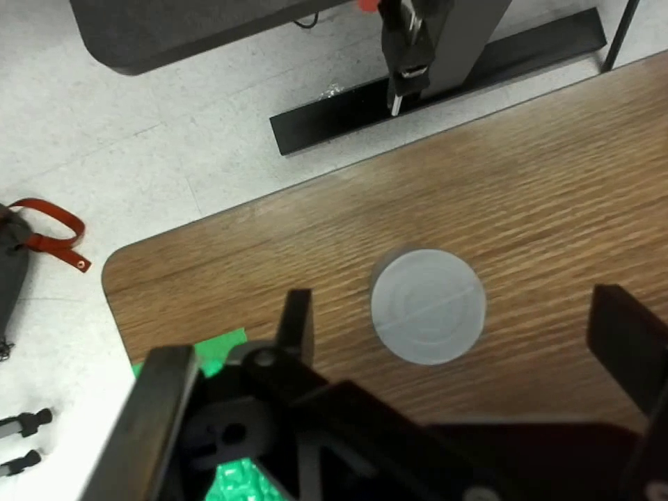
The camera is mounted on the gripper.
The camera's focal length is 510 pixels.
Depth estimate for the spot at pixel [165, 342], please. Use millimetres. roughly 263 mm
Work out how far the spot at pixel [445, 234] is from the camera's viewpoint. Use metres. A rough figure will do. roughly 0.25 m
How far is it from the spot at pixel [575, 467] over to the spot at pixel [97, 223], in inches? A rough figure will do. roughly 40 in
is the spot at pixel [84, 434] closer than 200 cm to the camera yes
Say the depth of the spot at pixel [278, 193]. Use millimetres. roughly 254 mm
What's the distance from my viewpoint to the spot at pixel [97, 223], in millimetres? roughly 984 mm
